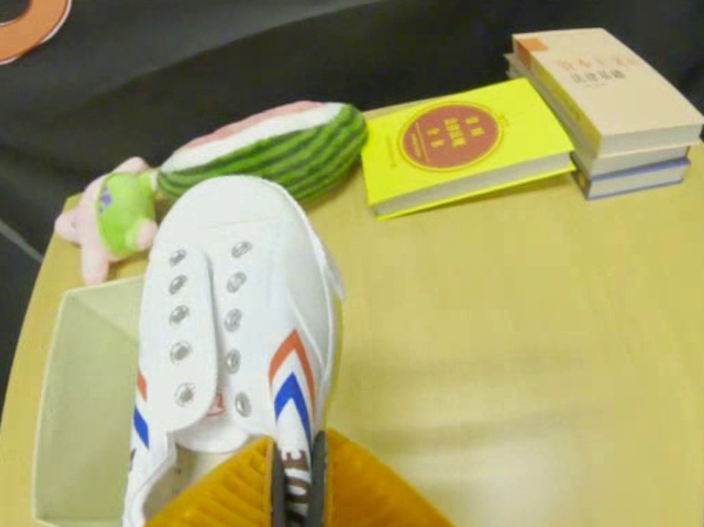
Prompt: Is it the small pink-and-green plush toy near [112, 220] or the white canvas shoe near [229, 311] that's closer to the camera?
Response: white canvas shoe

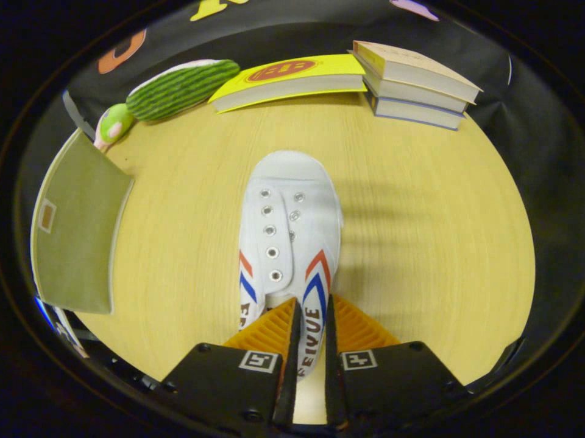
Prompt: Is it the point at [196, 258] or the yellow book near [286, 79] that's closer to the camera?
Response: point at [196, 258]

